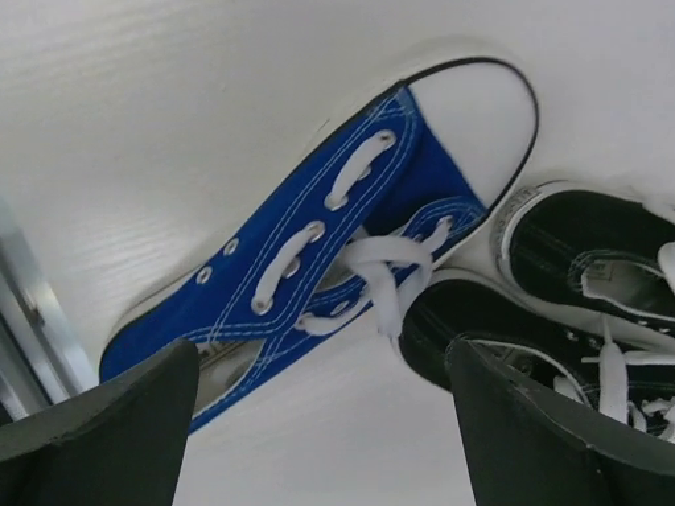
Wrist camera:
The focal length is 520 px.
Counting only the direction the gripper points, the blue shoe at (349, 239) is ahead of the jaw tips by 7.1 cm.
Counting only the direction the gripper points, the black canvas shoe at (575, 362) is ahead of the jaw tips by 4.8 cm.
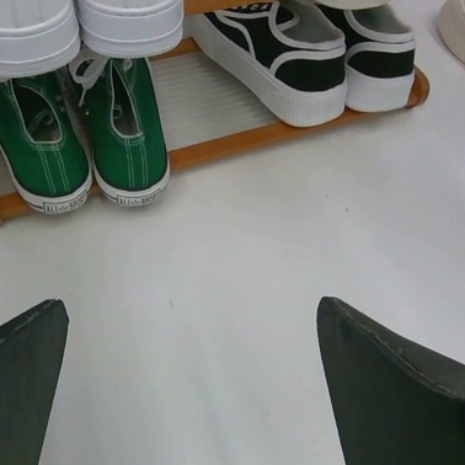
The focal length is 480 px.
Counting only the direction the gripper points, the white sneaker at (12, 7) is ahead of the jaw tips by 20.9 cm.
